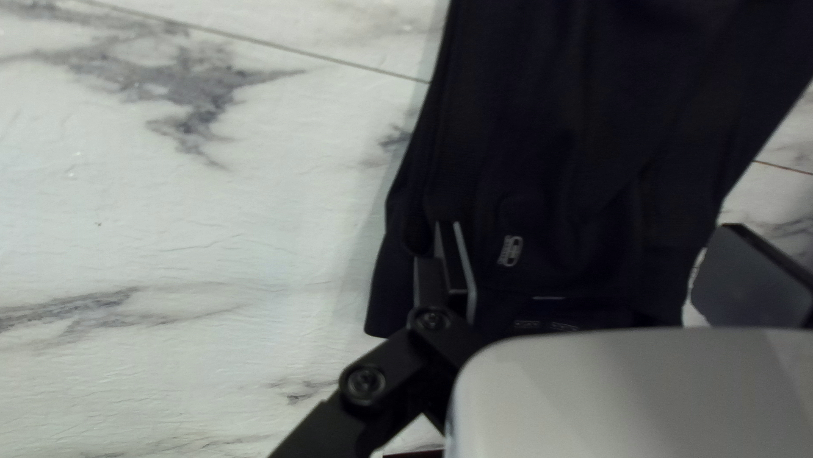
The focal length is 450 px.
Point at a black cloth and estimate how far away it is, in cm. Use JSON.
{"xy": [608, 104], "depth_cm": 21.3}
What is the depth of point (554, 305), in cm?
25.4
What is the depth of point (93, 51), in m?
0.158
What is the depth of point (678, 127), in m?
0.230
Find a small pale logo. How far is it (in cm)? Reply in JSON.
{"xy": [512, 245], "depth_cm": 22.6}
